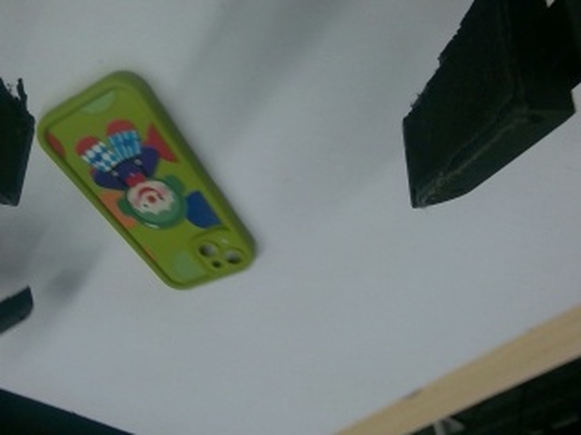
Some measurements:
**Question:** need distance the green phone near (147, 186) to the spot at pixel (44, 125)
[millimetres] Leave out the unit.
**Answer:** 66

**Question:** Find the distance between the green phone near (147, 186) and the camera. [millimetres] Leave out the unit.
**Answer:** 236

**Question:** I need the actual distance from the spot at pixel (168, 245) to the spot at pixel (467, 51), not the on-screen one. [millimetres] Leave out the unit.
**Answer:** 232

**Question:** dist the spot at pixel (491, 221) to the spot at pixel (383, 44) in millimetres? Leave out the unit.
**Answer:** 140

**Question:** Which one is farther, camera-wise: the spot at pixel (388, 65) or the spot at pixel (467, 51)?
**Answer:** spot at pixel (388, 65)

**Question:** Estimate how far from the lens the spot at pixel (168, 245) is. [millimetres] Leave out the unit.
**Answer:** 265

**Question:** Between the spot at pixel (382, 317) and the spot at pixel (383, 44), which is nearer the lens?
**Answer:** spot at pixel (383, 44)

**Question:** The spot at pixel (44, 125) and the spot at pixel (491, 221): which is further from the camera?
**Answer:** spot at pixel (491, 221)

